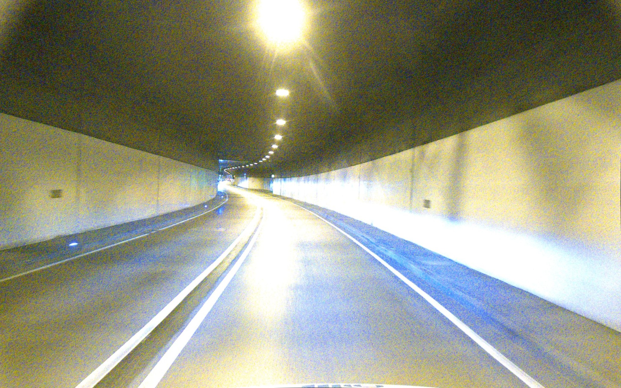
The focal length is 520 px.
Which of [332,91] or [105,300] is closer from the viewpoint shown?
[105,300]

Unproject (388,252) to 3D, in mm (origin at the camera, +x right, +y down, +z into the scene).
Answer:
(1823, 1445, 12968)

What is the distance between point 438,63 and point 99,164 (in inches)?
419

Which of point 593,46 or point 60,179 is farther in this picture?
point 60,179

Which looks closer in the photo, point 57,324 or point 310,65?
point 57,324

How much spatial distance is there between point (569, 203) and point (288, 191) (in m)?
65.7

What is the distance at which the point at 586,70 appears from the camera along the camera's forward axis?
6.49 m

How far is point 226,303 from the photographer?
716cm

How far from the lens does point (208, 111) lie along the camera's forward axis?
24117mm

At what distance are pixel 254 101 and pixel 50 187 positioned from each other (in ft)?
32.2

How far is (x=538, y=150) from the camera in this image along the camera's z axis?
7738 mm

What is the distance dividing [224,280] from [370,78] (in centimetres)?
951

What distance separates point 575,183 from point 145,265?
787 cm

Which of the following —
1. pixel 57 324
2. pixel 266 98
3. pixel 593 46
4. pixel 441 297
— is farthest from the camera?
pixel 266 98

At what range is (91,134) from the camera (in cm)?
1555

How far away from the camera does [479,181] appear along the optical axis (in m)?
9.99

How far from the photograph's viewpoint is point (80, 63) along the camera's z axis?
14.3 metres

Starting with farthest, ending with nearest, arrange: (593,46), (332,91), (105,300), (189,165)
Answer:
(189,165) → (332,91) → (105,300) → (593,46)

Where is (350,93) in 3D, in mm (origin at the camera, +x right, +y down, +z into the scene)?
(1257, -3386, 19061)

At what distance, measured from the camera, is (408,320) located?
6.38 metres

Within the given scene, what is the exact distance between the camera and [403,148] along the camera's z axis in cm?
1689

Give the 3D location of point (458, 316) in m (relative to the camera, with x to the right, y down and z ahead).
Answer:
(1.78, 1.49, 6.54)

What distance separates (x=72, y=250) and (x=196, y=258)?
2977mm
